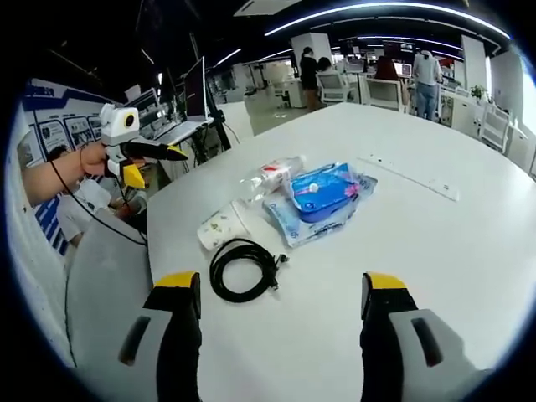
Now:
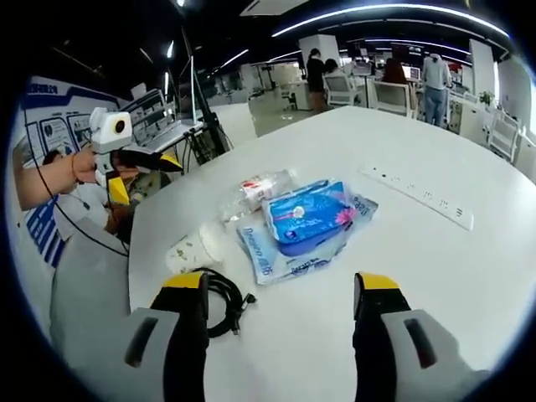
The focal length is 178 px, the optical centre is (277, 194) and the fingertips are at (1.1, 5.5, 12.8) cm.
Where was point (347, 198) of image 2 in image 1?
[352, 176]
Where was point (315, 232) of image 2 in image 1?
[329, 203]
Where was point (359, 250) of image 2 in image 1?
[366, 218]
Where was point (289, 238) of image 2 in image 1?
[309, 208]
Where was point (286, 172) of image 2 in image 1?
[298, 158]
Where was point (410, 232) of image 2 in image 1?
[405, 202]
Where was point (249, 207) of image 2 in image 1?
[269, 187]
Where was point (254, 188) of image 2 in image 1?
[274, 171]
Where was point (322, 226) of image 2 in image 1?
[333, 198]
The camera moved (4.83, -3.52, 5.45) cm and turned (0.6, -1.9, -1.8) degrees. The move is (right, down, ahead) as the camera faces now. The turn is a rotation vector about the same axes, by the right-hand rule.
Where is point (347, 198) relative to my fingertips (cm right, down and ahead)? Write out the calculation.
Match in image 1: (352, 176)
Lens distortion: too large to triangulate
Depth by eye ≈ 27.7 cm
Right of the camera ≈ 11.7 cm
Down from the camera ≈ 0.7 cm
Offset = (right, down, depth) - fingertips = (11.7, 0.7, 27.7) - (1.1, 5.5, 12.8) = (10.6, -4.8, 14.9) cm
Would closing now pinch that exact spot? no
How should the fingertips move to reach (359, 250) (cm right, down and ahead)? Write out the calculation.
Match in image 1: (366, 218)
Lens distortion: too large to triangulate
Depth by eye ≈ 22.8 cm
Right of the camera ≈ 12.0 cm
Down from the camera ≈ 8.2 cm
Offset = (right, down, depth) - fingertips = (12.0, 8.2, 22.8) - (1.1, 5.5, 12.8) = (10.9, 2.7, 10.0) cm
Would closing now pinch that exact spot? no
